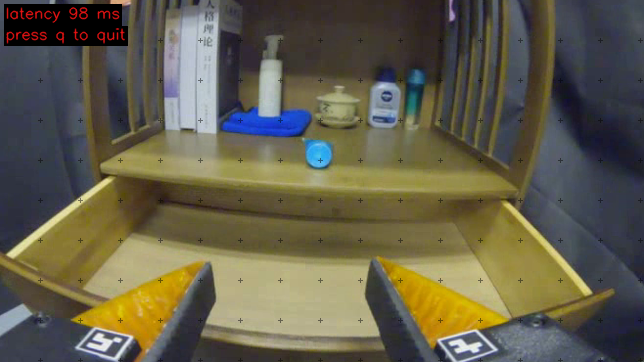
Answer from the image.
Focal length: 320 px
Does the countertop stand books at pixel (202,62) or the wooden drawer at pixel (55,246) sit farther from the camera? The countertop stand books
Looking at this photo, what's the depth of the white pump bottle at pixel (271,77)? 54.8cm
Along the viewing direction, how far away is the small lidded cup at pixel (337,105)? 56.0cm
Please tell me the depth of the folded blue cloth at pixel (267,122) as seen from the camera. 51.8cm
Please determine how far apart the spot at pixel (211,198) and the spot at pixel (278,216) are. 10.8cm
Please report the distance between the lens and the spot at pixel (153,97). 46.3cm
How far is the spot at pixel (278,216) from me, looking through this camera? 46.8cm
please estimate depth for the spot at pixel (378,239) 43.4cm
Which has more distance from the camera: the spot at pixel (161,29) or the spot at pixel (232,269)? The spot at pixel (161,29)
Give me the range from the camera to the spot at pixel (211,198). 46.6cm
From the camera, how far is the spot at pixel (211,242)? 39.2cm
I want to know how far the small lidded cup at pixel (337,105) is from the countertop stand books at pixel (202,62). 25.5cm
